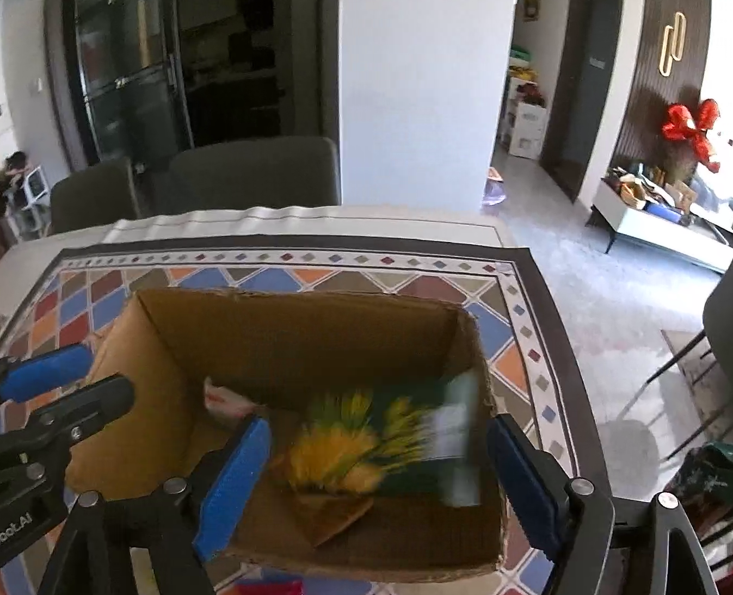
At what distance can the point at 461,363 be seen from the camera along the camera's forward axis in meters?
0.195

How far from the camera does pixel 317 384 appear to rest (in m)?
0.254

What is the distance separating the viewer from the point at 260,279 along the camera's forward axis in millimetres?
441

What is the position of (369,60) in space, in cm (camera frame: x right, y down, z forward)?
(0.1, -84.7, 97.8)

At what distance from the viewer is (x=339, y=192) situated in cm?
61.7

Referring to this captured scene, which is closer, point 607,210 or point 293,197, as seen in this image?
point 293,197

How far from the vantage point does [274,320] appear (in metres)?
0.209

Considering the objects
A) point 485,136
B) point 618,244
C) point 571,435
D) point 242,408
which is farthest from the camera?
point 618,244

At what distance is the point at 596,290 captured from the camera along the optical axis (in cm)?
156.5

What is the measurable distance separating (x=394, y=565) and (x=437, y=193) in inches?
53.33

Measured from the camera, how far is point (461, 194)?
52.88 inches

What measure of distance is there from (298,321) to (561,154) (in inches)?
134.31

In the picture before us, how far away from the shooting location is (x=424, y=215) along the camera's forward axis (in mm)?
567

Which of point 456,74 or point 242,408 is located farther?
point 456,74

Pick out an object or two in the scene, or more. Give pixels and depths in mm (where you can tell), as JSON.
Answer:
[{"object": "open cardboard box", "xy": [287, 325], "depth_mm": 212}, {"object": "green cracker bag", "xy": [390, 439]}, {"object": "white-and-red packet", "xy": [227, 398], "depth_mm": 252}]

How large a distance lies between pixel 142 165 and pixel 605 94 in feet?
10.295

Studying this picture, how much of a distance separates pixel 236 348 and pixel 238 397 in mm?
52

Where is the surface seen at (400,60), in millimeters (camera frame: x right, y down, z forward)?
(111, -845, 970)
